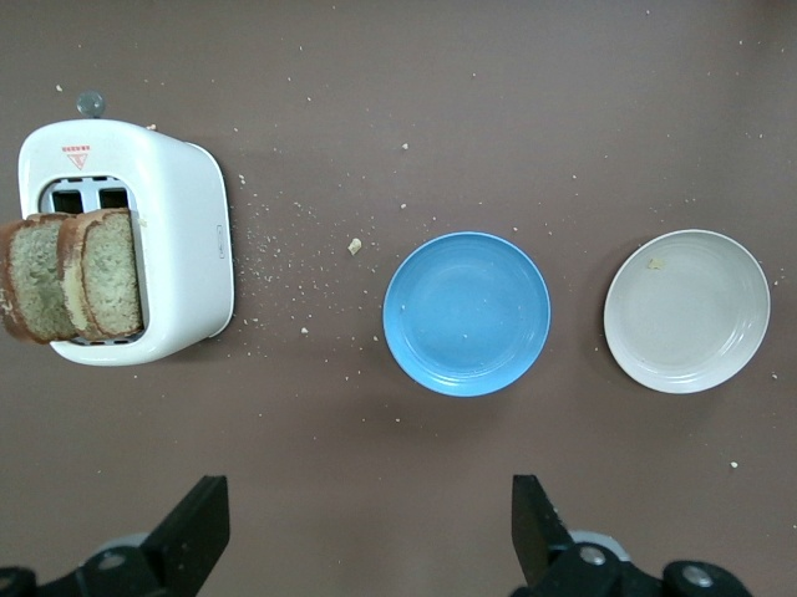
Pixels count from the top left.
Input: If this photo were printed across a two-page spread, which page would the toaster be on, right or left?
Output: left
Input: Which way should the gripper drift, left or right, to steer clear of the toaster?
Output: right
